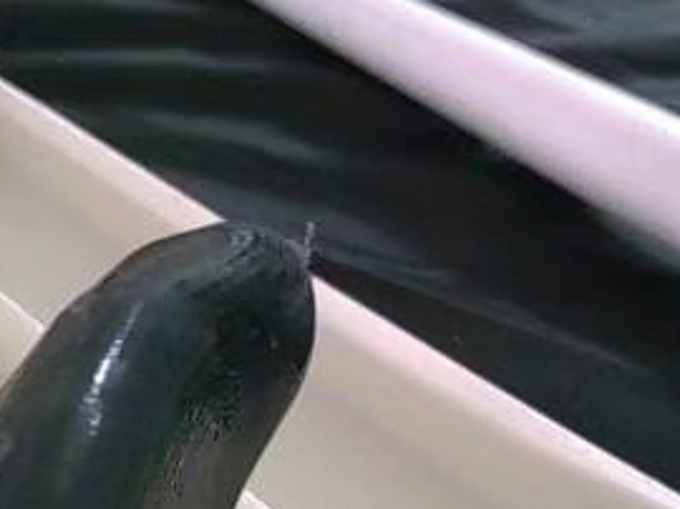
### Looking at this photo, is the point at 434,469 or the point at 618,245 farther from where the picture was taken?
That would be the point at 618,245.

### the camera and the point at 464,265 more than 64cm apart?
No.

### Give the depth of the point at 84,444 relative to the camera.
That's 6.6cm.

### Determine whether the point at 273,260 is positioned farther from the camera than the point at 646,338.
No.

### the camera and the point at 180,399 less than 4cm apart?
No.

